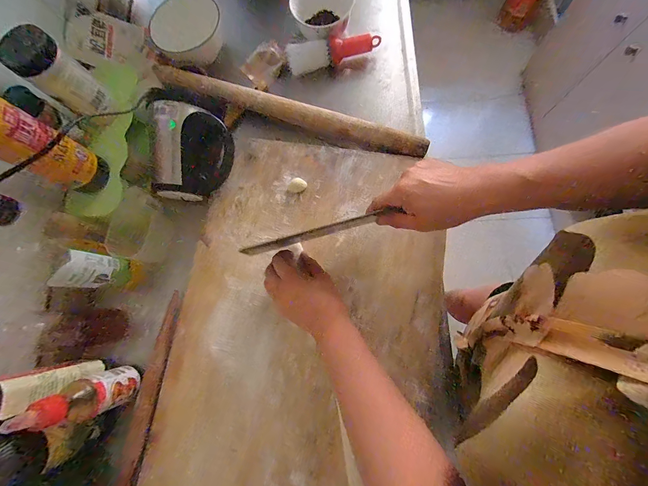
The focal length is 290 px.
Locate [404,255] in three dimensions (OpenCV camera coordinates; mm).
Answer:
(124, 19, 448)

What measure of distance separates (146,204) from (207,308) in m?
0.195

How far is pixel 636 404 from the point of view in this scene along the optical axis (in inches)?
5.99

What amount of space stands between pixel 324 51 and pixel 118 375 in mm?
611

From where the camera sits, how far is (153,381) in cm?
43.7

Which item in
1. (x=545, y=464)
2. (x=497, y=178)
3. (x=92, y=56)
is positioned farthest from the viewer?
(x=92, y=56)

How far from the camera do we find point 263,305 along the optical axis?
0.438 m

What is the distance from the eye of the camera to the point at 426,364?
1.314 ft

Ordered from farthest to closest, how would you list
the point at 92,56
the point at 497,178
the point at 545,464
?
1. the point at 92,56
2. the point at 497,178
3. the point at 545,464

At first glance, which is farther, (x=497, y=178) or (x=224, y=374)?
(x=224, y=374)

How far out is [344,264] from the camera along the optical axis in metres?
0.446

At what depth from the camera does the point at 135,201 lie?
46.1cm

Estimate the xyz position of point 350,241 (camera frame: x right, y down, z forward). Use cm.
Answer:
(4.1, -0.2, 45.0)

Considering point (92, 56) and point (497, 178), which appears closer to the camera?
point (497, 178)

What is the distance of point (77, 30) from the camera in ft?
1.623

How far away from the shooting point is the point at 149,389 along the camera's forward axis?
1.429 feet

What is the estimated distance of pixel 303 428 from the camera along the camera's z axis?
0.397 m

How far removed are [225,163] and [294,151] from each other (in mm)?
115

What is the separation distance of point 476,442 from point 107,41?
778mm

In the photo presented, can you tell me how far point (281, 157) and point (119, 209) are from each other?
0.268 meters

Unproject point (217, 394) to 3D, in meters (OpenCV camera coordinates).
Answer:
(-0.154, 0.219, 0.418)

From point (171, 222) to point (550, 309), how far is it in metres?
0.497

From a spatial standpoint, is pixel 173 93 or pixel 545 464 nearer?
pixel 545 464
